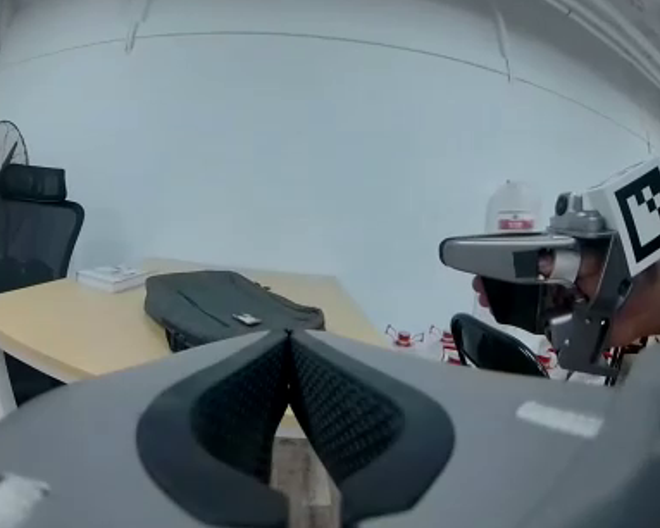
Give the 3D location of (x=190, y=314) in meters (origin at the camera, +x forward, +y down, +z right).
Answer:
(0.501, 0.116, -0.285)

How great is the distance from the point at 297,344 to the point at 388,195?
1.337m

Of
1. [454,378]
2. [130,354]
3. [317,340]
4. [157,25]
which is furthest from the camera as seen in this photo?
[157,25]

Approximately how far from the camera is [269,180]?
123.7 cm

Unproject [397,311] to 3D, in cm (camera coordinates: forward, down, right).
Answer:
(146.3, 26.3, 36.8)

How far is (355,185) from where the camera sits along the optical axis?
131.0 cm

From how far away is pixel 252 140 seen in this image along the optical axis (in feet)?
3.892

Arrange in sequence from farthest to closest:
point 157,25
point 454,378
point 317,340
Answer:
point 157,25
point 317,340
point 454,378

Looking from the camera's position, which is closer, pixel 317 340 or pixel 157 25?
pixel 317 340

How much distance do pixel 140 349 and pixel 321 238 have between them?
3.315 feet

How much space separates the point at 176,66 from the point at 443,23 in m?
1.747

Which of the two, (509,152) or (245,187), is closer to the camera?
(245,187)

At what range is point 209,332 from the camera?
46.1 cm

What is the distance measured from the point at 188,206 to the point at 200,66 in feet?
2.679

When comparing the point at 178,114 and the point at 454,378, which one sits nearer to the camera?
the point at 454,378

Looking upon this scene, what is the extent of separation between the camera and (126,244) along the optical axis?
1174 mm

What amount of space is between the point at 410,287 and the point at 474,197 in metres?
0.642

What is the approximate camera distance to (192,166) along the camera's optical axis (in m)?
1.160

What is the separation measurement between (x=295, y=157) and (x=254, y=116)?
31.9 cm

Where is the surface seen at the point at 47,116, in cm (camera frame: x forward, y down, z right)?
(91.2, -88.6, -185.2)

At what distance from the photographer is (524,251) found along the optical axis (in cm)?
17.7

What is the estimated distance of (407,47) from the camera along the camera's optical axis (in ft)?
4.011

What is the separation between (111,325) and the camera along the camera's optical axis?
1.511 feet
